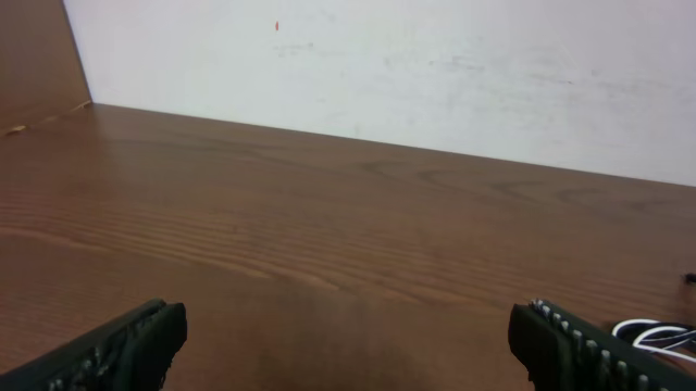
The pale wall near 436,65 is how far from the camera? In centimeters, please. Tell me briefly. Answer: 55cm from the camera.
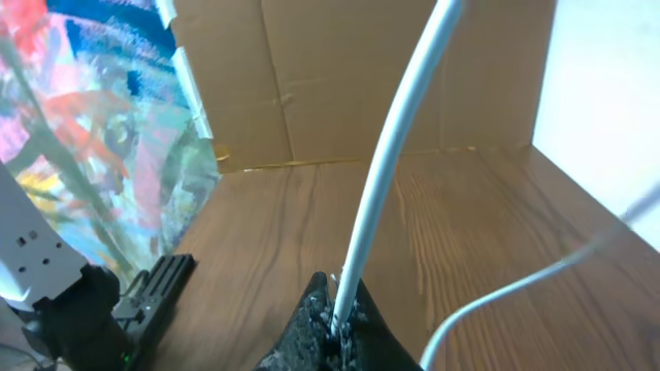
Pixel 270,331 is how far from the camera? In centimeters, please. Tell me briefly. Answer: 47cm from the camera.
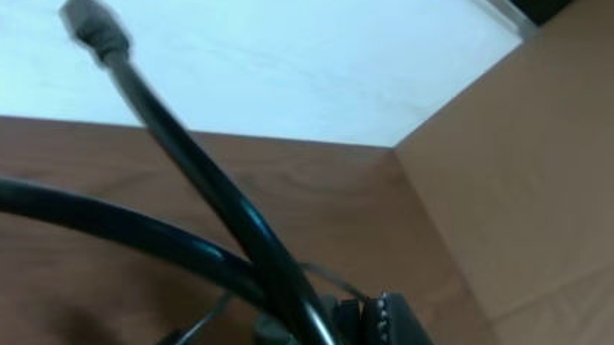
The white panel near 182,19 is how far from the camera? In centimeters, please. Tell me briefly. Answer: 48cm from the camera.
